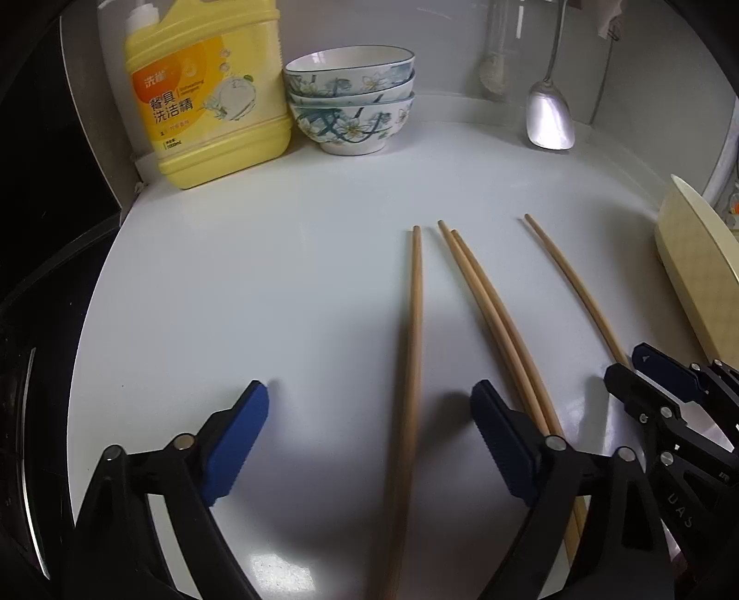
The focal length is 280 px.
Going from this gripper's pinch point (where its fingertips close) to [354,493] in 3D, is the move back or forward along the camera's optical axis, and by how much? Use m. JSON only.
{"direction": "back", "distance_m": 0.035}

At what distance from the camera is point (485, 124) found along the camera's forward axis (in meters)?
0.320

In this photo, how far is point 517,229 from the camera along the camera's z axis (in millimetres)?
183

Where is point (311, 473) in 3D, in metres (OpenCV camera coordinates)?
(-0.023, 0.067, 0.100)

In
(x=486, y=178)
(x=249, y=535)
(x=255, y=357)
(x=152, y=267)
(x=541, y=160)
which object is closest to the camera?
(x=249, y=535)

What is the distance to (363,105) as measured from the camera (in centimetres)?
18.1

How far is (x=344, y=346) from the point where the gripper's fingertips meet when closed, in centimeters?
2.0

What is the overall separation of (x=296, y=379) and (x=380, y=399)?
0.039 meters

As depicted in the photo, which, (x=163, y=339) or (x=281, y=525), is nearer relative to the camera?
(x=281, y=525)

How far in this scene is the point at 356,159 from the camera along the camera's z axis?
0.237m

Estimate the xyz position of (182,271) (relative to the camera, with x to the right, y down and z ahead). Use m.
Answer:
(-0.128, -0.025, 0.163)

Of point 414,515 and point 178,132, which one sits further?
point 178,132

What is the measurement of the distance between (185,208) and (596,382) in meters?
0.334

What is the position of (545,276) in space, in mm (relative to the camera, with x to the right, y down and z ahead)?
(114, -20, 158)

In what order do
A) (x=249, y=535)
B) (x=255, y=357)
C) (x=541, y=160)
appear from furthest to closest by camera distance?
(x=541, y=160) → (x=255, y=357) → (x=249, y=535)

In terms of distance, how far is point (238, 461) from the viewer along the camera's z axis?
77mm

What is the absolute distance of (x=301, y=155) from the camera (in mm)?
247

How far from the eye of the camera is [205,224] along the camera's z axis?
191 millimetres

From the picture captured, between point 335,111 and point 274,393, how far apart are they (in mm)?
206

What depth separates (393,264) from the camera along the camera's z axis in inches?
6.35

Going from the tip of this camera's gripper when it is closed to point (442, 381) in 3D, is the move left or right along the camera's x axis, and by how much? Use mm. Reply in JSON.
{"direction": "right", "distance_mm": 33}

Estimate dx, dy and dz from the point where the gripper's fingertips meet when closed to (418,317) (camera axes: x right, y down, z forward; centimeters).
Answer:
(2.5, -3.0, 0.8)

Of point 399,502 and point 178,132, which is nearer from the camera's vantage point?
point 399,502

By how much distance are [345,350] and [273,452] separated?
5.8 centimetres

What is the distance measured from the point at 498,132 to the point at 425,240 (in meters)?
0.280

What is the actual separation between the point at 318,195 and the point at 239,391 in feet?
0.502

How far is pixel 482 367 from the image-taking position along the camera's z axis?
0.411ft
